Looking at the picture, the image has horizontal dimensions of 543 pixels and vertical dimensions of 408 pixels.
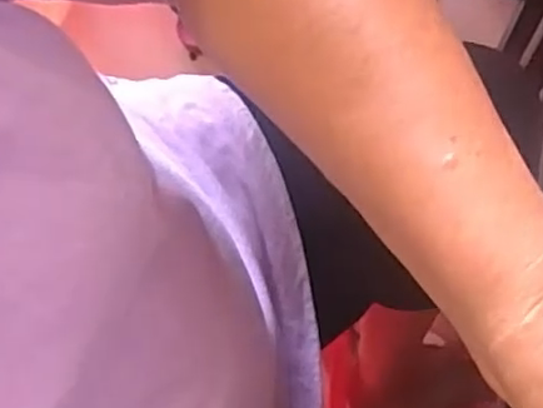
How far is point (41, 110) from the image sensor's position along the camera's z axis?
0.23 m

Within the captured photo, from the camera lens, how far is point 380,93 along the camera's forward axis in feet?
0.77

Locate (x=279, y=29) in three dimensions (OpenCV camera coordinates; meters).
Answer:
(0.004, -0.059, 0.254)

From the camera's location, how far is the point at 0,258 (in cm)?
21.0

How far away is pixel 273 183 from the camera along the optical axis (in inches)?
19.00

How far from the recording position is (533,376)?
19.1 cm

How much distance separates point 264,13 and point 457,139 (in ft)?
0.27

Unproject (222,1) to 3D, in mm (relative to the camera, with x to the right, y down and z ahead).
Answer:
(-16, -69, 265)

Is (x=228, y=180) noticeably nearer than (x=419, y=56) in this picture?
No

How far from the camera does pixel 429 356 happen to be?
3.009 ft

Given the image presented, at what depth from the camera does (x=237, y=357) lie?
1.030 ft

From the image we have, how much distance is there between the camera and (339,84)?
243 mm

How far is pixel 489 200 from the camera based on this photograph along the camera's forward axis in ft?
0.69

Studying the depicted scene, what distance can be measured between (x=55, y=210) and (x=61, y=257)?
0.01m

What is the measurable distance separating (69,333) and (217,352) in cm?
8.6

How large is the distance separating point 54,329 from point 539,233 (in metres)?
0.14

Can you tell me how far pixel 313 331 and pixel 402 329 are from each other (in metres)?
0.46

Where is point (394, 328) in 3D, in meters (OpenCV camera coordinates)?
(0.155, 0.157, 0.888)

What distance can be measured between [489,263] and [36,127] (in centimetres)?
13.8
